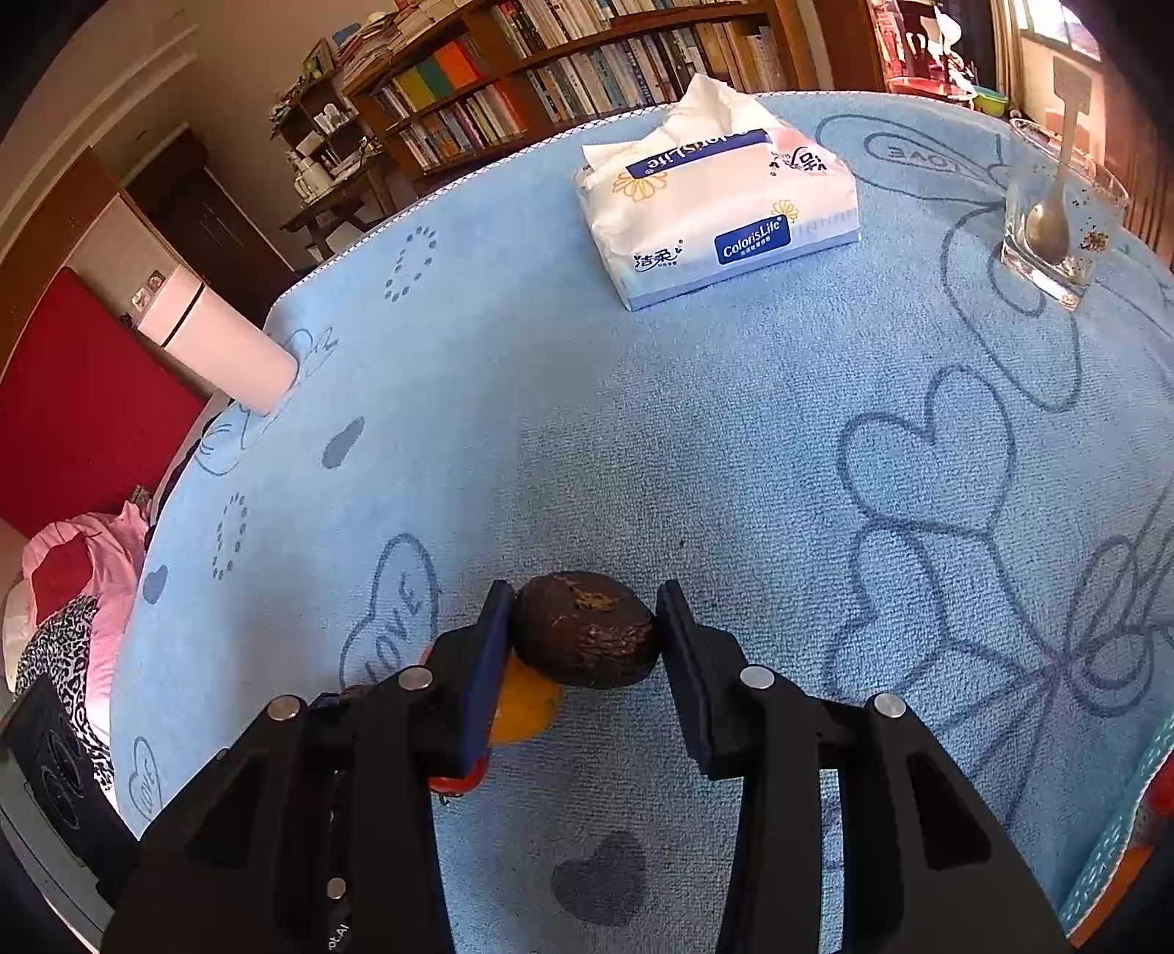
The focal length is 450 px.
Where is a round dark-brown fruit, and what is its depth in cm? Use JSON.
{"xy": [580, 627], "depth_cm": 10.3}
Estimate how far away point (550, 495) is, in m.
0.168
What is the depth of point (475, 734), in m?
0.072
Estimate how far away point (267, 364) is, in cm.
31.2
